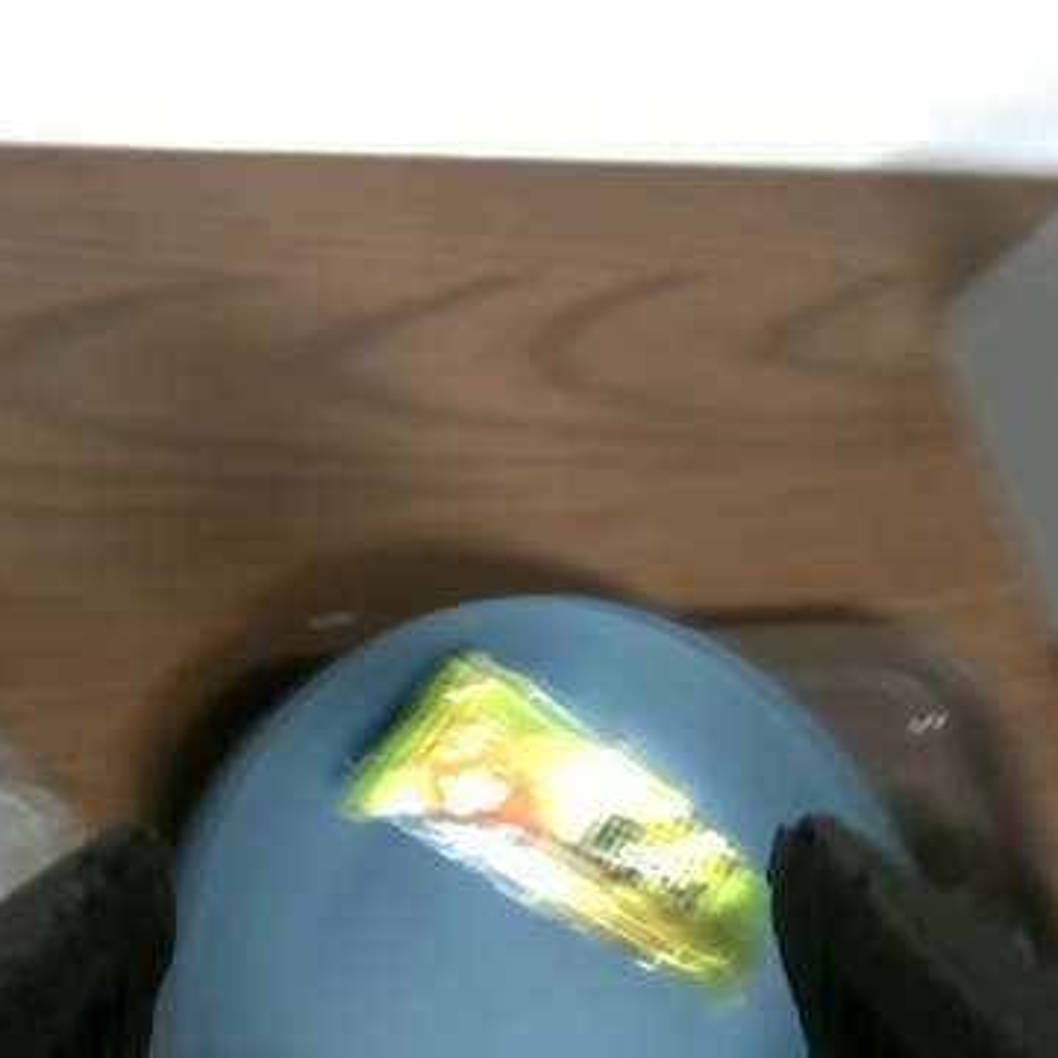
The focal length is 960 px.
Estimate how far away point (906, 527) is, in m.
0.39
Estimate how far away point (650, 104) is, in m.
0.41
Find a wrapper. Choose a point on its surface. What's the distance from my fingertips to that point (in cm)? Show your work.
Where the fingertips would meet: at (456, 868), depth: about 9.5 cm
Wrapper: at (495, 777), depth: about 28.7 cm
Ahead = object depth - fingertip depth = 28.7 - 9.5 = 19.2 cm
Right of the fingertips: about 1.0 cm
Down from the fingertips: about 4.0 cm
Distance = sqrt(ahead^2 + right^2 + down^2) = sqrt(19.2^2 + 1.0^2 + 4.0^2) = 19.6 cm
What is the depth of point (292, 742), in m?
0.26
